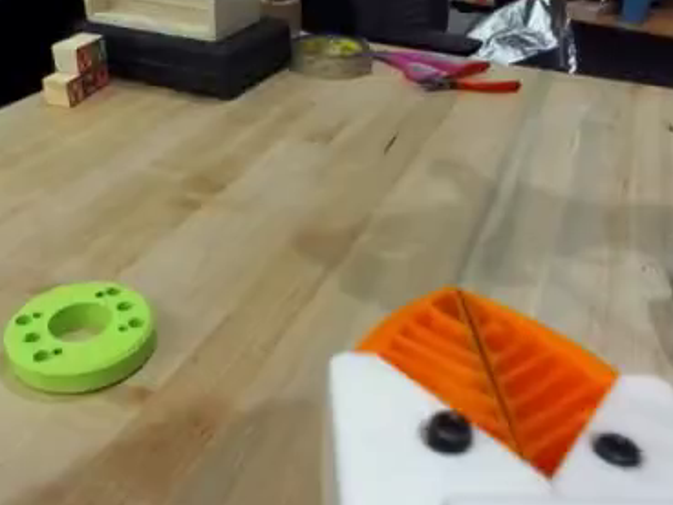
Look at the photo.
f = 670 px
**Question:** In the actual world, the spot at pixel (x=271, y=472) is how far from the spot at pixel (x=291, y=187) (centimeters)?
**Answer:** Around 31.7 centimeters

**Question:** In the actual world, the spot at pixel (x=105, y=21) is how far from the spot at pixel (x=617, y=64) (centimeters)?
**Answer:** Around 158.6 centimeters

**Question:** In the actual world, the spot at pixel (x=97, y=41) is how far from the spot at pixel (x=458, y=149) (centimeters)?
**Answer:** Around 43.0 centimeters

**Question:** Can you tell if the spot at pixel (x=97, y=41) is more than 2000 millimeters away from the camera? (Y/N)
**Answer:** N

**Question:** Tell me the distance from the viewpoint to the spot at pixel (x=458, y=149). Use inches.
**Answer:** Around 27.5 inches

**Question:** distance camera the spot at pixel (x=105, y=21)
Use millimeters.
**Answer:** Around 805 millimeters

